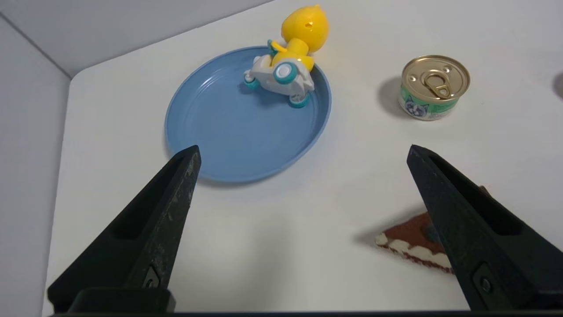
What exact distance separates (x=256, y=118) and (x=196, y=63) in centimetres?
15.6

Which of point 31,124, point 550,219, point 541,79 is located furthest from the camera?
point 31,124

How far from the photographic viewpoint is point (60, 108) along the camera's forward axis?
0.42 m

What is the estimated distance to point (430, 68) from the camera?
30.1 centimetres

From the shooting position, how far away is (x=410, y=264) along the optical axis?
0.795 feet

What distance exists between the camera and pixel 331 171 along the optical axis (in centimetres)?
29.9

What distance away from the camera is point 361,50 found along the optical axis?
0.38 metres

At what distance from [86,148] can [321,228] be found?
32.9cm

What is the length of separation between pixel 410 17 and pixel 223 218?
366 millimetres

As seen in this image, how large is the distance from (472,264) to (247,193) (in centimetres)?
24.0

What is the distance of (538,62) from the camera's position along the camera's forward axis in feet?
1.04

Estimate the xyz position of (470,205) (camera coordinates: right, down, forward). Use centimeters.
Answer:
(5.6, 1.3, 8.4)

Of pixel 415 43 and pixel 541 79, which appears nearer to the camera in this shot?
pixel 541 79

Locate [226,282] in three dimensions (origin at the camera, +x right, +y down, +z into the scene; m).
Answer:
(-0.050, 0.113, 0.262)

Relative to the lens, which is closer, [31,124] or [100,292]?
[100,292]

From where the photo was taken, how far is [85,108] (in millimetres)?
420

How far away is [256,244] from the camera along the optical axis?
275mm

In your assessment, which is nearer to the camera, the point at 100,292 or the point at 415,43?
the point at 100,292

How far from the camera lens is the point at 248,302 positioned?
0.820 ft

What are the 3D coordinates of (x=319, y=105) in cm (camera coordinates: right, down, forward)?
(4.5, -6.4, 33.2)

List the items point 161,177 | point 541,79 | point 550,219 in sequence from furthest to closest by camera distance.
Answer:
1. point 541,79
2. point 550,219
3. point 161,177

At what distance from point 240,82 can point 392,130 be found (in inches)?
7.97

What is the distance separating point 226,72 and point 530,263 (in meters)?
0.38
